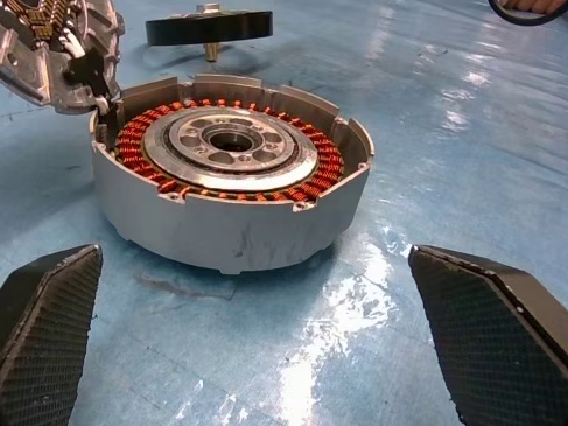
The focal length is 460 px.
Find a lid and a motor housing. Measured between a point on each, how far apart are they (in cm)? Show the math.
Lid: at (8, 6), depth ≈ 13.3 cm
Motor housing: at (230, 186), depth ≈ 13.6 cm
Gap across the image ≈ 8.4 cm
Depth gap = 13.6 − 13.3 = 0.3 cm
Distance = √(gap across the image² + depth gap²) = √(8.4² + 0.3²) = 8.4 cm
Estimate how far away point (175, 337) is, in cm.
12.3
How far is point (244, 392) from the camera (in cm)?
11.2
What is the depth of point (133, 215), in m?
0.133
